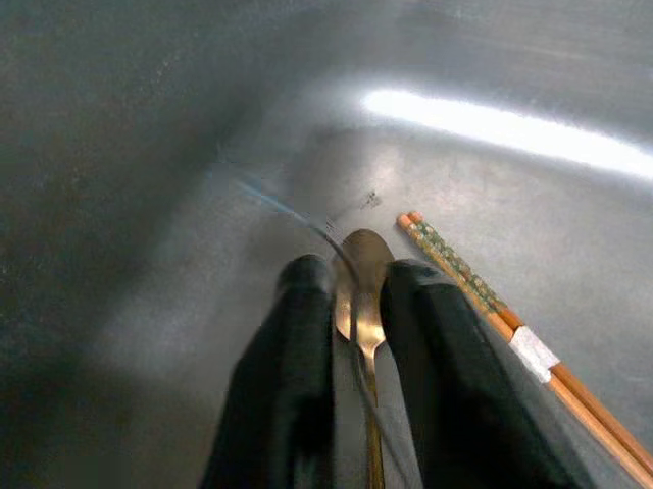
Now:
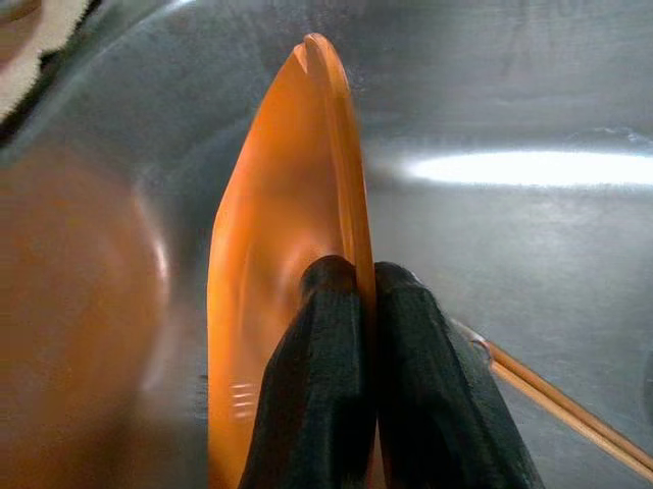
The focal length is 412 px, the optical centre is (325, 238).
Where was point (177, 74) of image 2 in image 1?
out of view
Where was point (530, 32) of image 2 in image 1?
out of view
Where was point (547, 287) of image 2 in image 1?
out of view
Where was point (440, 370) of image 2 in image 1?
on the gripper
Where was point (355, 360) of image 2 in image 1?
on the gripper
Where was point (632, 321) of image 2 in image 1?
out of view
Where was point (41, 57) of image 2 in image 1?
out of view
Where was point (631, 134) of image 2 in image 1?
out of view
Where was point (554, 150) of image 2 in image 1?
out of view
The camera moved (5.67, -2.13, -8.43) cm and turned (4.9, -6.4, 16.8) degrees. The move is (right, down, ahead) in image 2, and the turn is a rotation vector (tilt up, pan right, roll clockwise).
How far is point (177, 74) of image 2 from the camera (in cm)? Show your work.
Match in image 1: out of view, so can't triangulate
Depth by eye ≈ 25.3 cm
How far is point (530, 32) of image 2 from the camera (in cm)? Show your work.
Match in image 1: out of view, so can't triangulate
Depth by eye ≈ 22.2 cm
